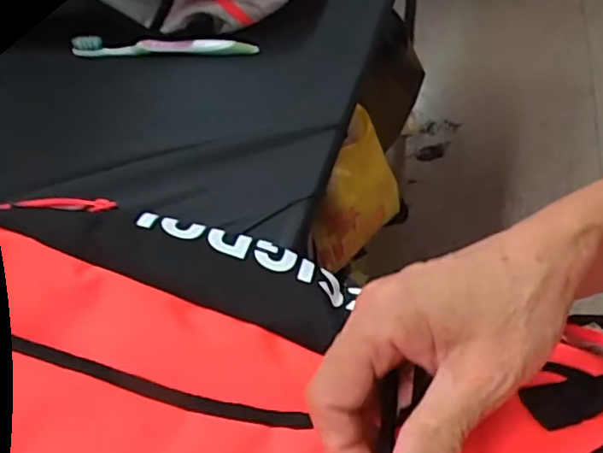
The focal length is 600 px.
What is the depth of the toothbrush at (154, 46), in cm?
59.1
